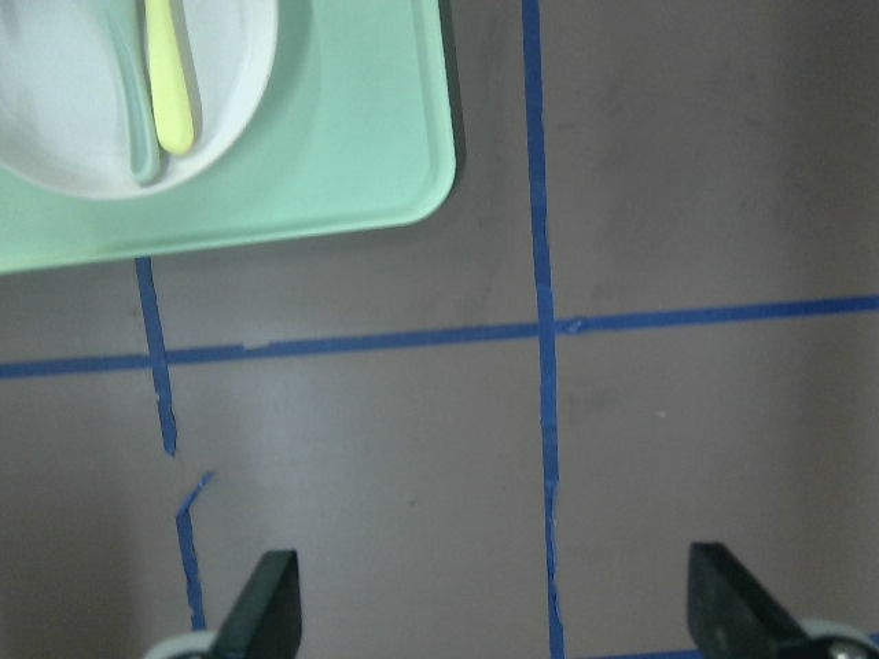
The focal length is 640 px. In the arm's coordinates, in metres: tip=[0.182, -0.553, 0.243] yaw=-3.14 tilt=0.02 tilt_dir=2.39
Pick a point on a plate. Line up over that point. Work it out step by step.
Plate: at (62, 106)
Where the gripper would land: (457, 375)
Gap right in the picture: about -0.226 m
Gap up in the picture: about 0.166 m
Picture right, in the arm's axes = (cos(yaw), sin(yaw)) = (cos(-3.14), sin(-3.14)) = (-1.000, -0.002)
Picture up, in the arm's axes = (-sin(yaw), cos(yaw)) = (0.002, -1.000)
Move = gap right * picture right + gap up * picture up = -0.226 * (-1.000, -0.002) + 0.166 * (0.002, -1.000) = (0.226, -0.166) m
Goal = tip + move = (0.182, -0.553) + (0.226, -0.166) = (0.408, -0.719) m
Length of the move = sqrt(0.226^2 + (-0.166)^2) = 0.280 m
Lined up to begin with (within 0.02 m)? 0.280 >= 0.02, so no
